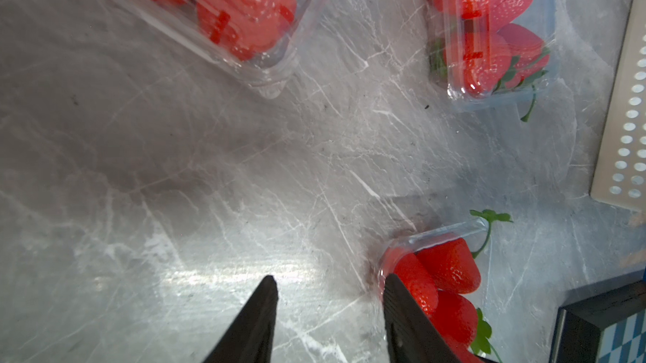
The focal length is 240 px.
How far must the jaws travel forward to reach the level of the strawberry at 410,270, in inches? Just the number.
2.1
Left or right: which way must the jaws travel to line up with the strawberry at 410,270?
right
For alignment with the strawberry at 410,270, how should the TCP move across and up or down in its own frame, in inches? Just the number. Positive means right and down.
2.1, 2.3
